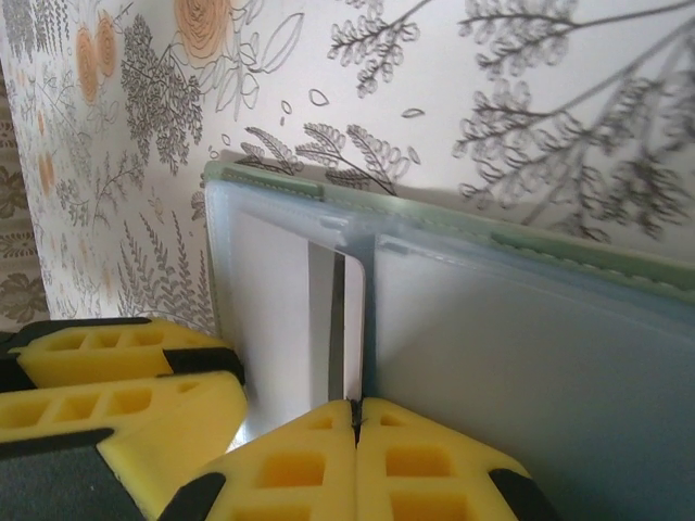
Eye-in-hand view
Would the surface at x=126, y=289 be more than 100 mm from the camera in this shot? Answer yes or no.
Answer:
Yes.
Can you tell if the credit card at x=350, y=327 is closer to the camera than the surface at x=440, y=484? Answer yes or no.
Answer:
No.
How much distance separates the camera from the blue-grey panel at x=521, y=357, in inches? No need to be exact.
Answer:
3 in.
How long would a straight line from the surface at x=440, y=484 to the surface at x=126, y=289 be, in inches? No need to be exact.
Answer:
10 in.
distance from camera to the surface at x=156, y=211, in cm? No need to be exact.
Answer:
19 cm.
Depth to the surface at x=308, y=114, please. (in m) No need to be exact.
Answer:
0.11 m.
